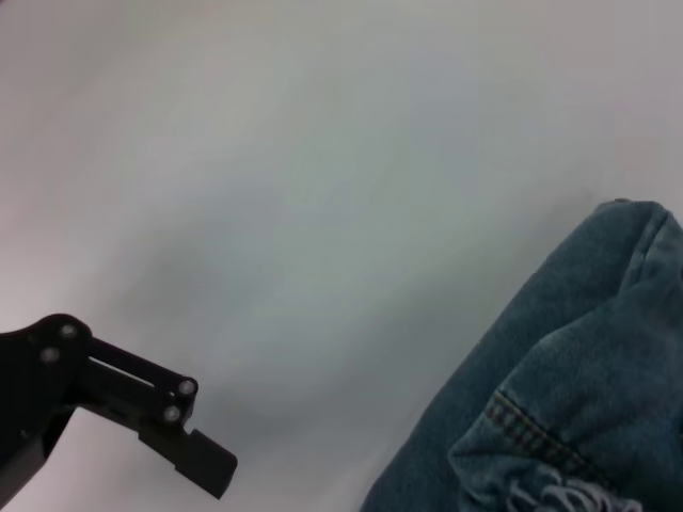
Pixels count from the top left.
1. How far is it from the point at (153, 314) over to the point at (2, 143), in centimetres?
24.3 cm
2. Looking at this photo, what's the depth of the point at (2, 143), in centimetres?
51.0 cm
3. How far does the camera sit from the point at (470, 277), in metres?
0.326 m
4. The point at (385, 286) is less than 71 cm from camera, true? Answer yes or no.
yes
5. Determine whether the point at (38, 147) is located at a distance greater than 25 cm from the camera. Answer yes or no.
yes
